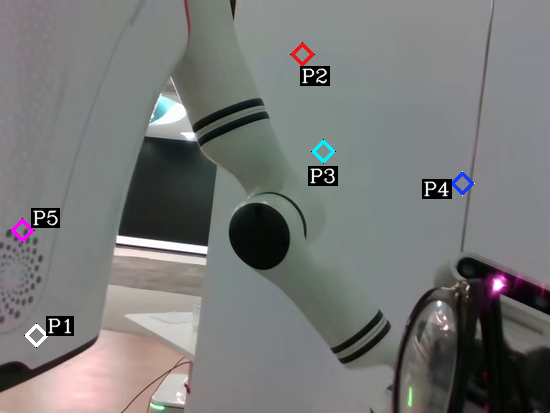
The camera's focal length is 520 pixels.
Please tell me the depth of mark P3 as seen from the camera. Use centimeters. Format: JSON {"estimate_cm": 67.6}
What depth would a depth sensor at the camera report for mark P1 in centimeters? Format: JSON {"estimate_cm": 24.2}
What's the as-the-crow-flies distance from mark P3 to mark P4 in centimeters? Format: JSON {"estimate_cm": 17.9}
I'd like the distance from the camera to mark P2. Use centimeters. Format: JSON {"estimate_cm": 67.9}
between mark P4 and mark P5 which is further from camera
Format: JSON {"estimate": "mark P4"}
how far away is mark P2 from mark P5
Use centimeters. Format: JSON {"estimate_cm": 51.8}
